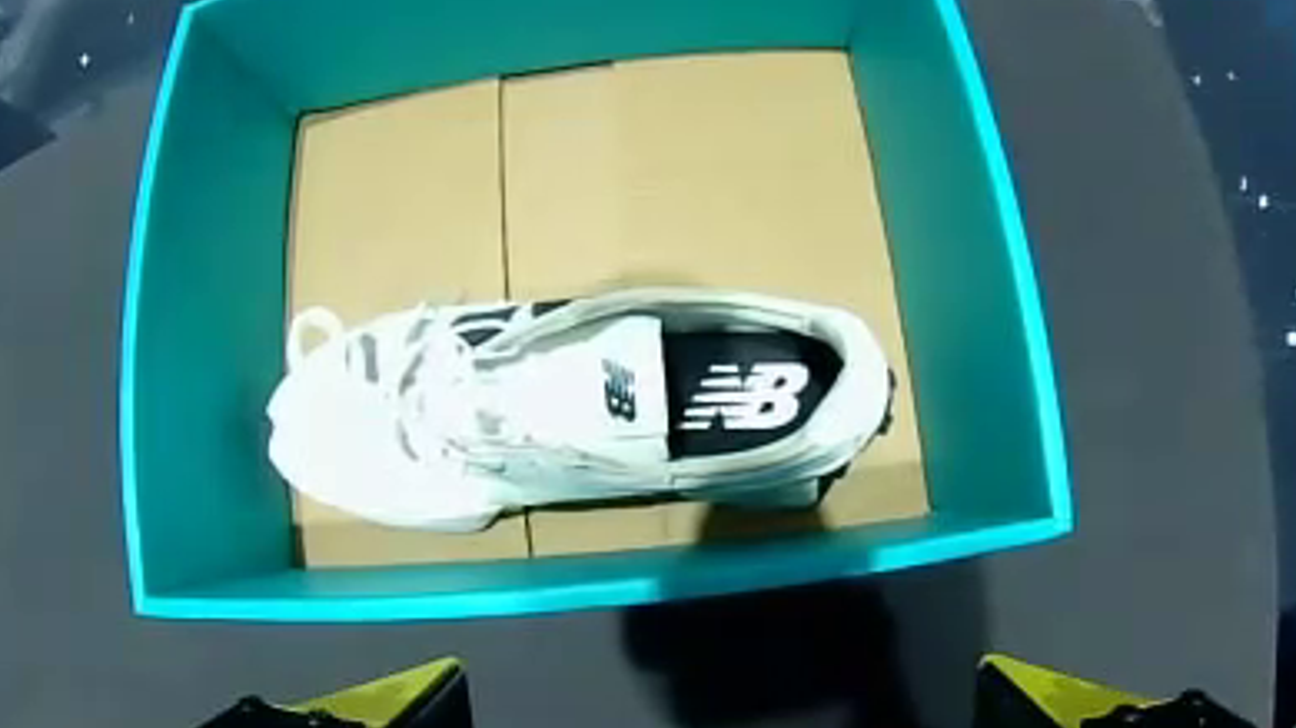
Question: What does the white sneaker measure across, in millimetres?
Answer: 80

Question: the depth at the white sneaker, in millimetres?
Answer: 258

